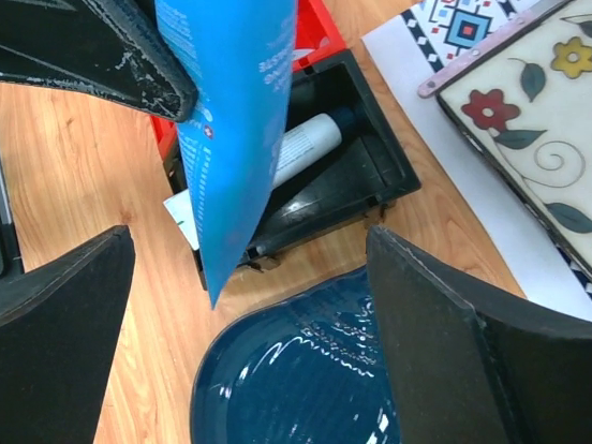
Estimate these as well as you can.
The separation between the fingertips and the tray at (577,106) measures 13.7 inches.
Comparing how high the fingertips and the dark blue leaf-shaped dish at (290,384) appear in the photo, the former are higher.
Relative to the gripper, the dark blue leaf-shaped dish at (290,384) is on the right.
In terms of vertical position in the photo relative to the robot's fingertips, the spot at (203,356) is further down.
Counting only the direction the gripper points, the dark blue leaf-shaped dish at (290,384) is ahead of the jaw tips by 0.9 inches.
